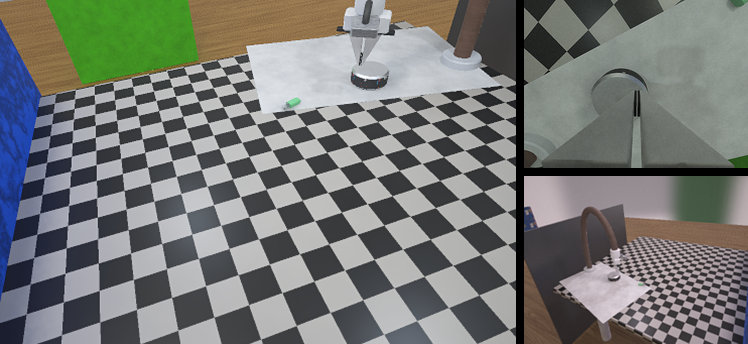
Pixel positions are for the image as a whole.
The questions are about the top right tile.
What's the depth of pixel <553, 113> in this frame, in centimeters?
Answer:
About 18 cm.
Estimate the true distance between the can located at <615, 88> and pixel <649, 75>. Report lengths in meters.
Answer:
About 0.06 m.
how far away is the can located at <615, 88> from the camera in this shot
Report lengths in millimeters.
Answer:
About 125 mm.
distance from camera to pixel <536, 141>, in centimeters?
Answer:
About 20 cm.
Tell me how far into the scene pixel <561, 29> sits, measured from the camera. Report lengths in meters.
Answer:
About 0.13 m.
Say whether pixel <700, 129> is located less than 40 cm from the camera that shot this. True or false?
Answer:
True.
